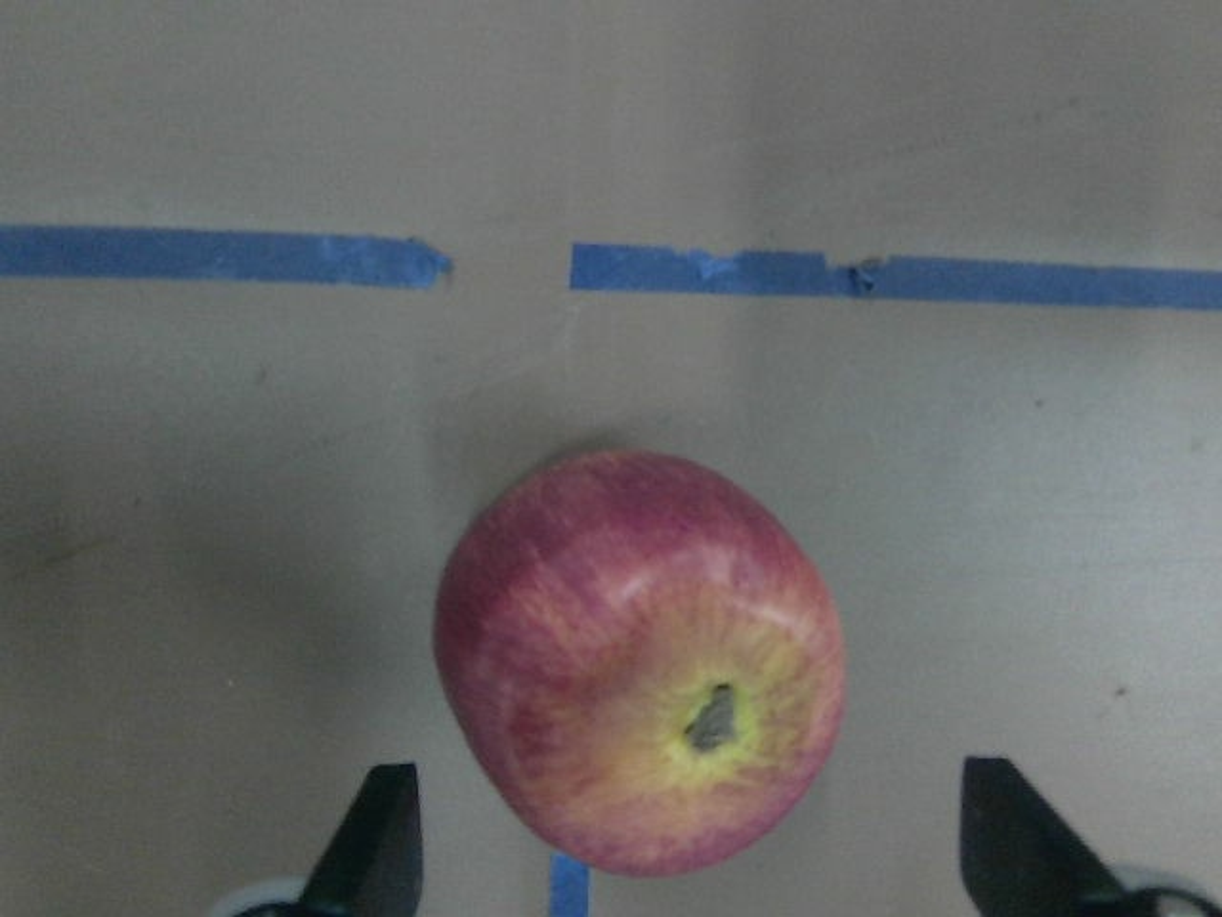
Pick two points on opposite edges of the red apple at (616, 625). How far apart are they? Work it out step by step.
Actual size ~ 7.9 cm
Edges: (514, 489), (768, 828)
Size in pixels = sqrt((768 - 514)**2 + (828 - 489)**2) = 424 px
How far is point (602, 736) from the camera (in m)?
0.146
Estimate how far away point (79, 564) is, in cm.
18.6
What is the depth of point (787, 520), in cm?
21.4
